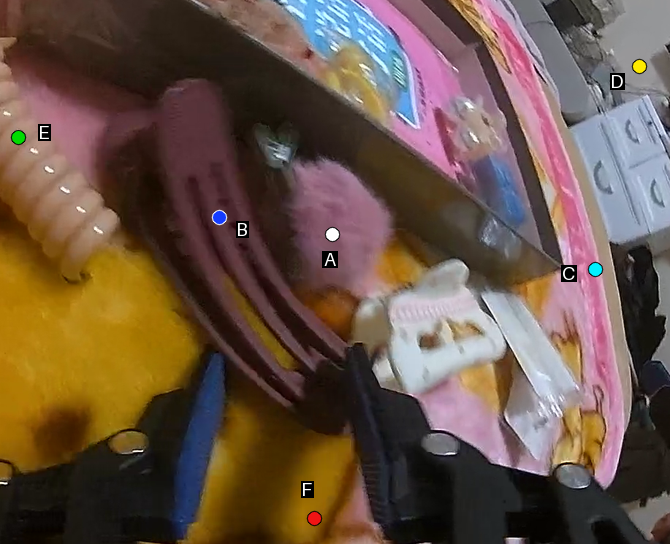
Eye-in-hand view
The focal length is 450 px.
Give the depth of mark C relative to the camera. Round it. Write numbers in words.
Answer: Sixty centimetres.
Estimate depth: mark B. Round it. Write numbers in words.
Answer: Ten centimetres.
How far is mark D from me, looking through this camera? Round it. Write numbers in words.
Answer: One hundred sixty-eight centimetres.
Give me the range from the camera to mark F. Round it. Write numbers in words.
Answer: Eleven centimetres.
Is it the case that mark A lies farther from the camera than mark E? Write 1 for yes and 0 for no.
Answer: 1
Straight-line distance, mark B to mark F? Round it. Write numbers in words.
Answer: Nine centimetres.
